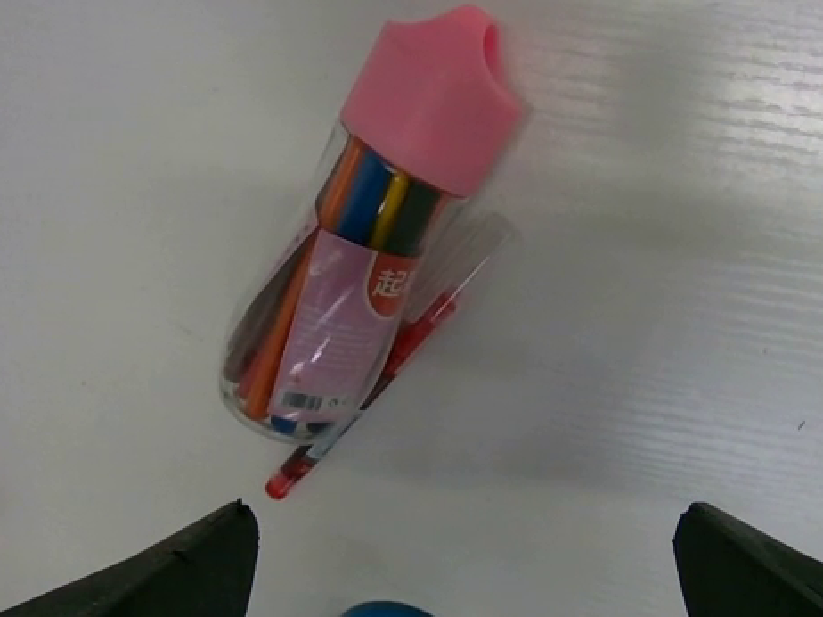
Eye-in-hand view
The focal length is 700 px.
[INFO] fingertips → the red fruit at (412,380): not in view
[INFO] pixel of the pink-capped pen tube: (367,246)
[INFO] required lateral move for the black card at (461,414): no black card visible
